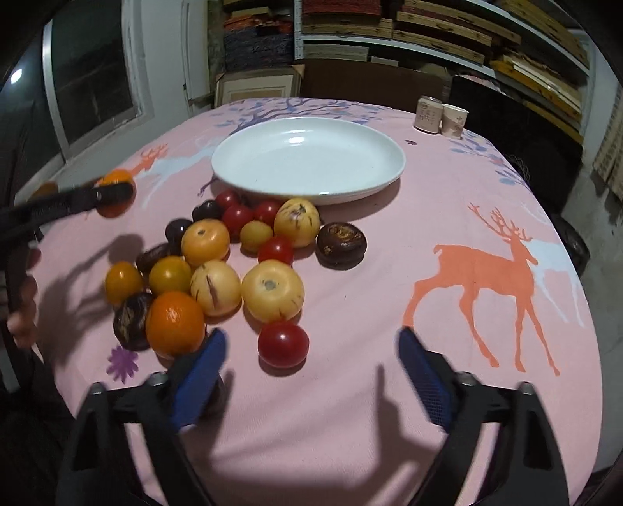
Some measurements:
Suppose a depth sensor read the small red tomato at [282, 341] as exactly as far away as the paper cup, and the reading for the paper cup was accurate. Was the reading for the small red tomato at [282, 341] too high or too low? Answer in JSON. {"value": "too high"}
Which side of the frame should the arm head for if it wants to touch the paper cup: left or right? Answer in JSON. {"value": "right"}
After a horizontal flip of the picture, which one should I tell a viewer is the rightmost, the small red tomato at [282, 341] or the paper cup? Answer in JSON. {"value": "the small red tomato"}
